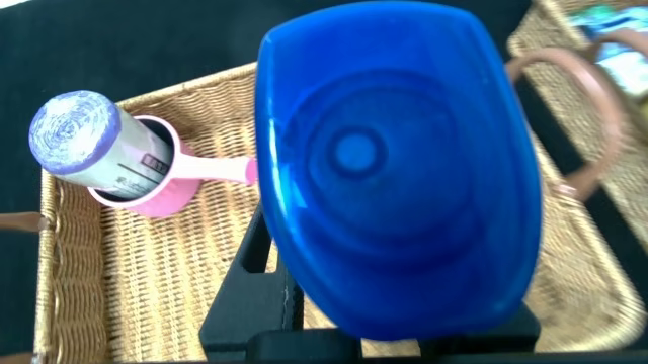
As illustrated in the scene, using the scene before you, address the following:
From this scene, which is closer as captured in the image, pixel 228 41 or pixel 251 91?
pixel 251 91

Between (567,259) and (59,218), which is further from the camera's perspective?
(59,218)

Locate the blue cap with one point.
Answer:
[395,167]

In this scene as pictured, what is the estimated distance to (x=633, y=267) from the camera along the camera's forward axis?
28.3 cm

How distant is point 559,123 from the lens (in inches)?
13.38

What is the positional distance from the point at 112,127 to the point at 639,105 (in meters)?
0.418

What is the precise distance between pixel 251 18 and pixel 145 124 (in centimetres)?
20.8

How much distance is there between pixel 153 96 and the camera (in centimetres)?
30.6

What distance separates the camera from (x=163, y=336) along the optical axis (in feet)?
0.926

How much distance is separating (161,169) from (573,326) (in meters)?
0.341

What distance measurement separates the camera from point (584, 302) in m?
0.236

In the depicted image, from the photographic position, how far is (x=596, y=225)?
29.8 cm

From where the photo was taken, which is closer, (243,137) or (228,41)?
(243,137)

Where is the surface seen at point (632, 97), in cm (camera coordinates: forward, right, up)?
(29.8, 28.9, 7.7)

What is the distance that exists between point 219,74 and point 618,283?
35.1 centimetres

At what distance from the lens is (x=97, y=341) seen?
10.82 inches

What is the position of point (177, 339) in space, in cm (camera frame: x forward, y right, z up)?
(28.0, -12.1, -13.7)

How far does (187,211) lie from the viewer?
1.074 feet
